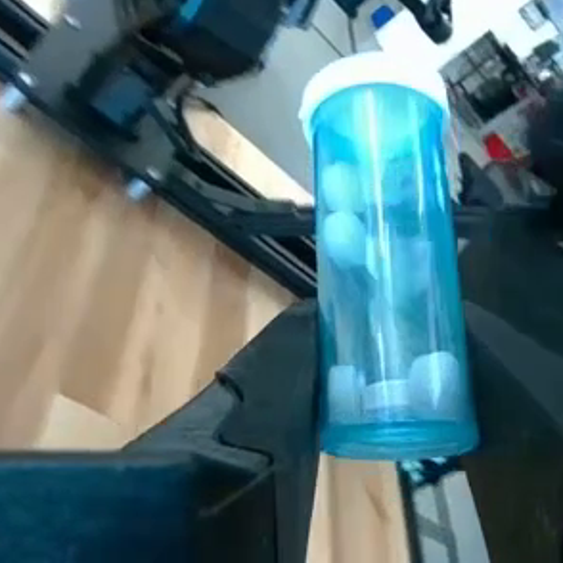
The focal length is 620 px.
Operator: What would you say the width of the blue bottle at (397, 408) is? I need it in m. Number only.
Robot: 0.022
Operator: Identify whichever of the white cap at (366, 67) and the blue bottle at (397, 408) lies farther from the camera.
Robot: white cap
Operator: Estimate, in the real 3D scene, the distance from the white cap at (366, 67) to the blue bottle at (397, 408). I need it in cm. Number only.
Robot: 5.7
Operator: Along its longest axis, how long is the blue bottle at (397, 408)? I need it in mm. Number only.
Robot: 66
